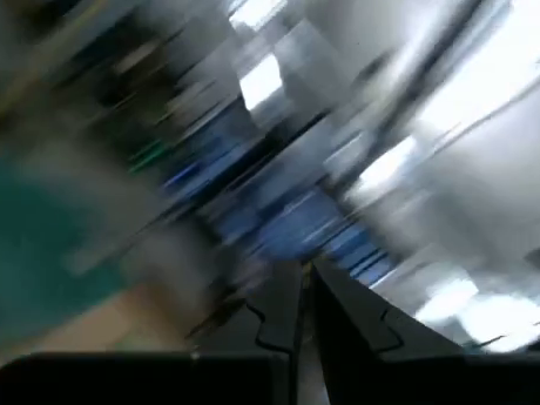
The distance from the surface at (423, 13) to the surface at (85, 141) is 275 centimeters.
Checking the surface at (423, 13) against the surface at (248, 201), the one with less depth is the surface at (423, 13).
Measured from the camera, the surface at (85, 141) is 313 centimeters away.
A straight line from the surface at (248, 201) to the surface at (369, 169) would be 98 centimeters long.
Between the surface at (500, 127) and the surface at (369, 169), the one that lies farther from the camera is the surface at (369, 169).
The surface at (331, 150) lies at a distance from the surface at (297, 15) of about 107 centimeters.
